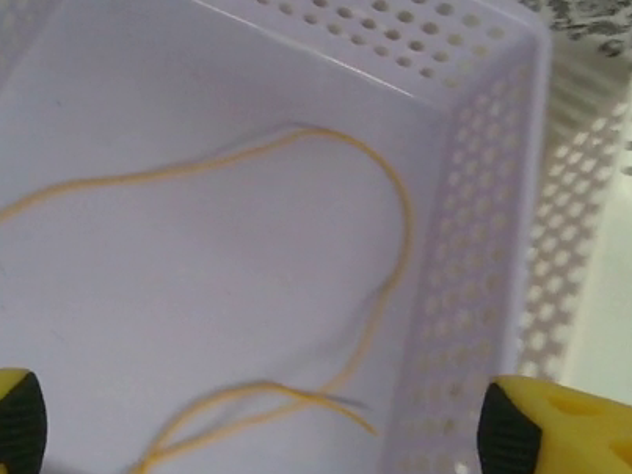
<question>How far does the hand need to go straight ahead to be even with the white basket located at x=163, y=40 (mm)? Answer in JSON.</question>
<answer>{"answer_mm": 274}</answer>
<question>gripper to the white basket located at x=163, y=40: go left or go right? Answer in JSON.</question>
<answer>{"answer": "left"}</answer>
